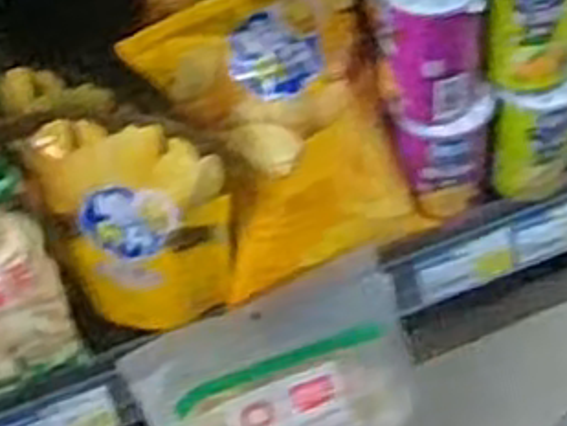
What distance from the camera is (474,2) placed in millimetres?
754

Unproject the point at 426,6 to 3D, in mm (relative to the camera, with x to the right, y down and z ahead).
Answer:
(86, -123, 745)

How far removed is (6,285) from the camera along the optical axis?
787mm

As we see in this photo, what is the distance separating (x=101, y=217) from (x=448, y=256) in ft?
0.84

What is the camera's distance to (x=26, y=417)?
87.2cm

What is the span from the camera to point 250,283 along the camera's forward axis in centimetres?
85.9

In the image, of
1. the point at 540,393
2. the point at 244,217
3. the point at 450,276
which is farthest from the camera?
the point at 540,393

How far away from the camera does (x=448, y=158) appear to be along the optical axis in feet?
2.83

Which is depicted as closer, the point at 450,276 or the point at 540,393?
the point at 450,276

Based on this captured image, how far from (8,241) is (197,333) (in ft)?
0.43

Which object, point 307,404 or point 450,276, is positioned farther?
point 450,276

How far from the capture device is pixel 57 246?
33.44 inches

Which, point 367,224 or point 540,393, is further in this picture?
point 540,393

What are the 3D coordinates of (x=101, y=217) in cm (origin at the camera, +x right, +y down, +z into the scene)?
(-11.9, 0.3, 83.0)

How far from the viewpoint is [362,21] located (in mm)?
839

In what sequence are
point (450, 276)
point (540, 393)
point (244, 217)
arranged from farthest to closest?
point (540, 393), point (450, 276), point (244, 217)

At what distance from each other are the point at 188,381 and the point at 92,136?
16.6 cm

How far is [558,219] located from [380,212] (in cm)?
15.4

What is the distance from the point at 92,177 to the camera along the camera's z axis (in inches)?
32.01

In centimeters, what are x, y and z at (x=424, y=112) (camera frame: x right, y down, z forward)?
(9.4, -6.6, 82.1)

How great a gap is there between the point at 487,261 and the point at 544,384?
0.550 ft

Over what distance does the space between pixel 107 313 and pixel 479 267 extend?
0.900ft

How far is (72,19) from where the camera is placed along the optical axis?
933 millimetres
